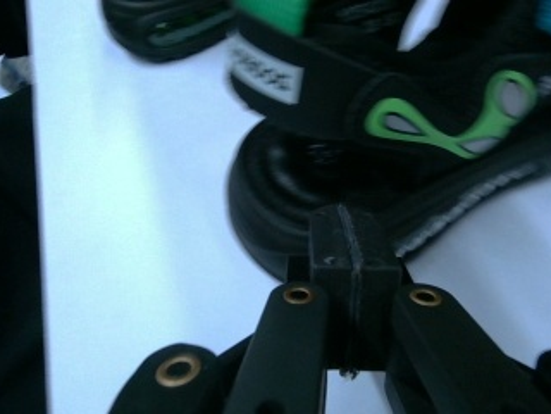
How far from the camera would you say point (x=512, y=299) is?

approx. 4.8 in

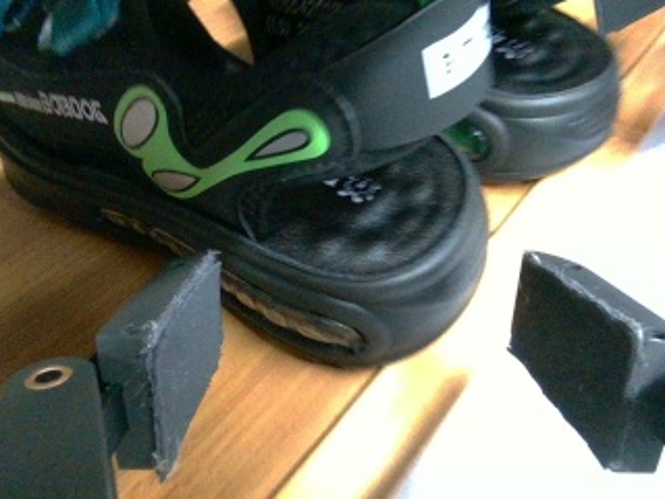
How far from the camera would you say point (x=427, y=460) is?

approx. 4.5 in

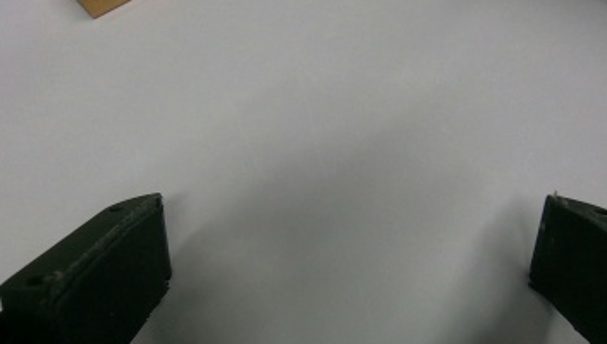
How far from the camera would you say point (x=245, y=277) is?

approx. 4.0 in

